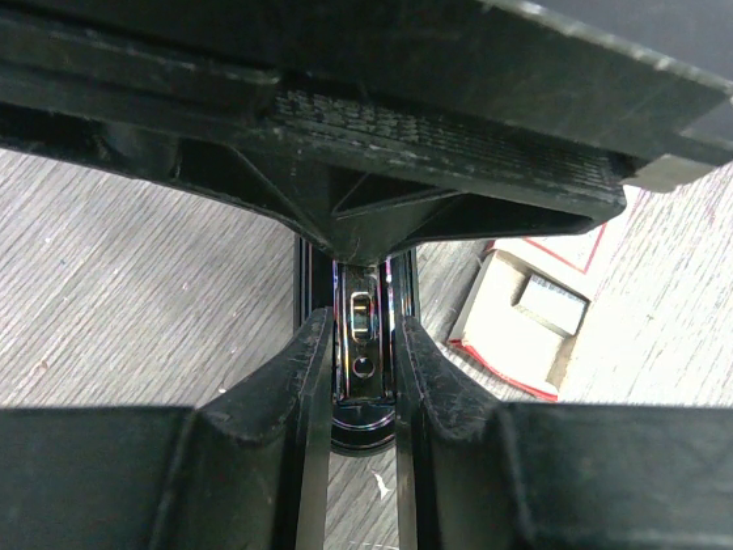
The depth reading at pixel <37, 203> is 17.3 cm.
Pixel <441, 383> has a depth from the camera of 9.2 cm.
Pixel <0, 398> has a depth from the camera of 16.0 cm.
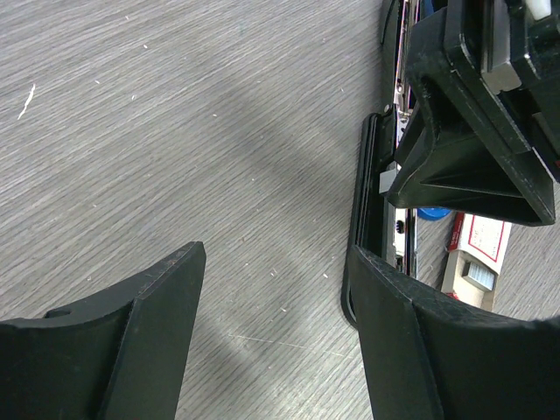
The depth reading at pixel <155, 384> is 9.2 cm.
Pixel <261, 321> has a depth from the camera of 20.2 cm.
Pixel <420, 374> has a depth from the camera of 7.4 cm.
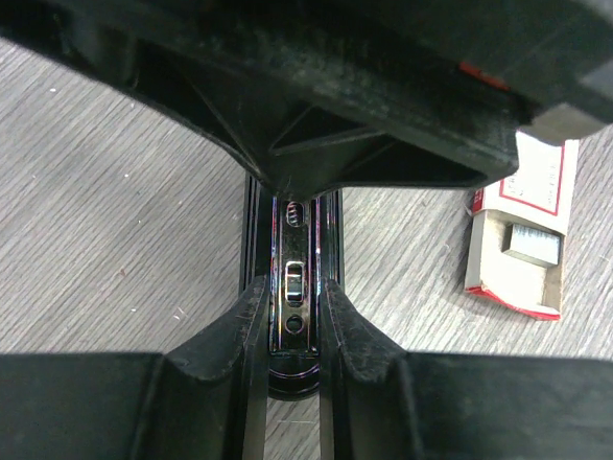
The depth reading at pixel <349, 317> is 10.3 cm.
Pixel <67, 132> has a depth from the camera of 17.3 cm.
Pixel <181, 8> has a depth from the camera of 4.0 cm.
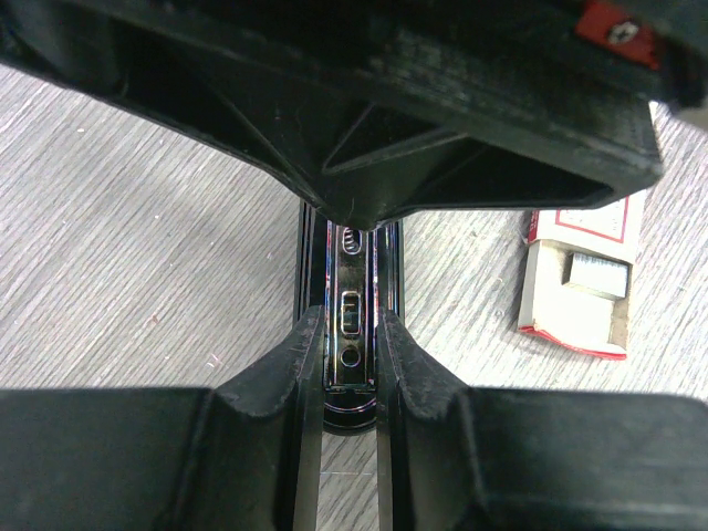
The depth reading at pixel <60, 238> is 17.3 cm.
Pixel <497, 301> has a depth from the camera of 16.4 cm.
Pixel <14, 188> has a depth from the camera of 17.8 cm.
